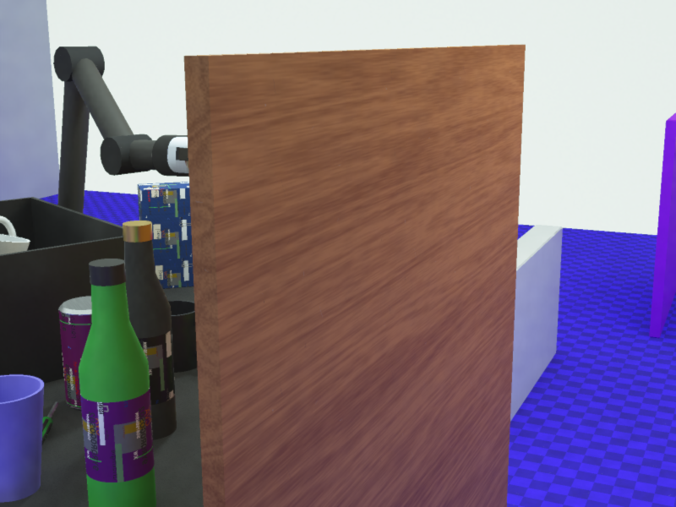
From the viewpoint of this photo, the box @ (169,231) is 154.2 centimeters away.
A string stretched from the box @ (169,231) to the bottle @ (116,398) would measure 78.7 centimeters.
Measured from the camera, the farther of the surface at (166,417) and the bottle @ (116,398) is the surface at (166,417).
The surface at (56,347) lies at roughly 113.7 centimeters from the camera.
Of the surface at (132,502) and the surface at (133,286), the more distant from the viewpoint is the surface at (133,286).
From where the picture was taken, the surface at (94,369) is about 77.5 centimeters away.
Checking the surface at (108,300) against the surface at (155,371), the one with less depth is the surface at (108,300).
